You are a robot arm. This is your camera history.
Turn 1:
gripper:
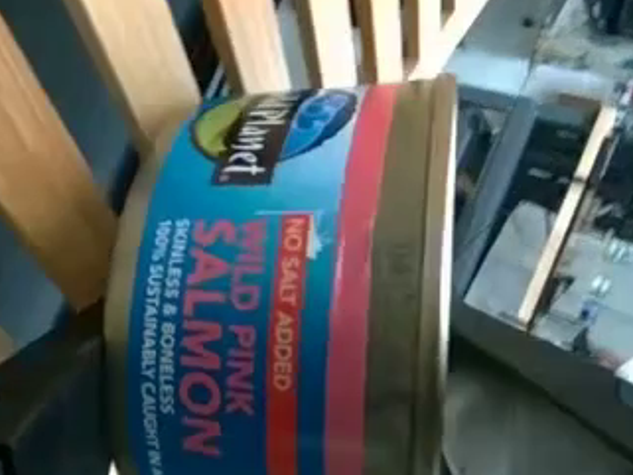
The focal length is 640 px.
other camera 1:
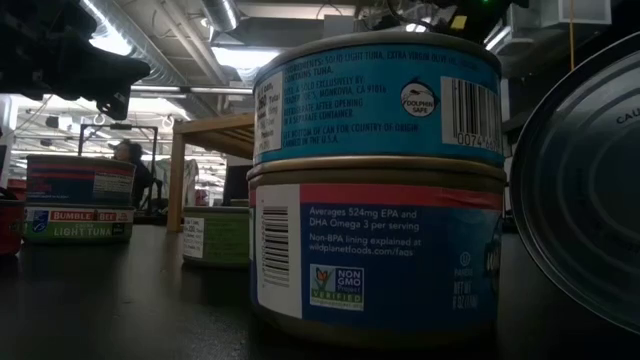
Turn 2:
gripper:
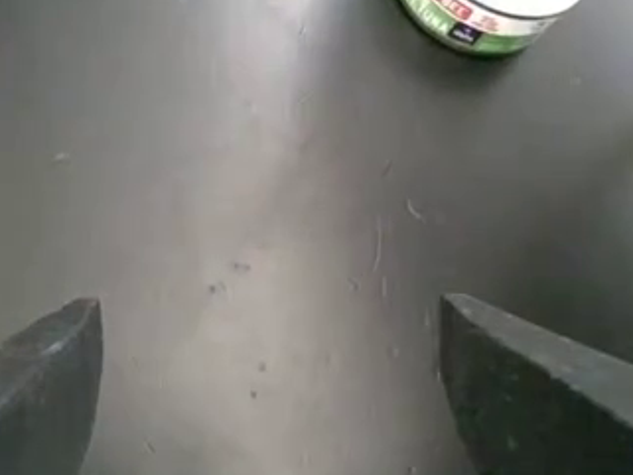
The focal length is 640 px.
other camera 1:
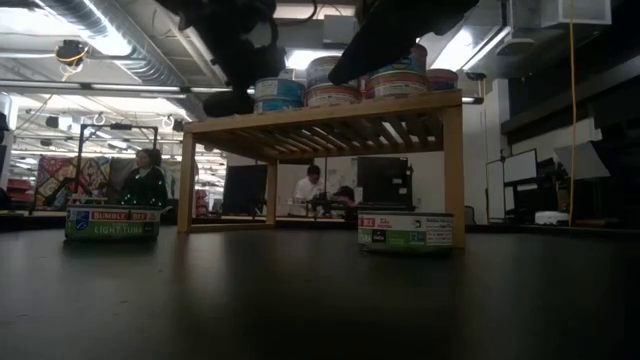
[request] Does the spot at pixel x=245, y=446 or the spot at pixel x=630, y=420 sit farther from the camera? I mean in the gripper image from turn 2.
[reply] The spot at pixel x=245, y=446.
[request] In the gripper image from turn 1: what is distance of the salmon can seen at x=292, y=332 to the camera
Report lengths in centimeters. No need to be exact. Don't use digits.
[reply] Eight centimetres.
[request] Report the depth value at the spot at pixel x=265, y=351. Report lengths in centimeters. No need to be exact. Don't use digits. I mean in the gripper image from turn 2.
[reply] Twenty-four centimetres.
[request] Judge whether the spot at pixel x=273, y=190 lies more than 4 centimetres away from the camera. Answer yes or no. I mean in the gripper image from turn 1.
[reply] Yes.
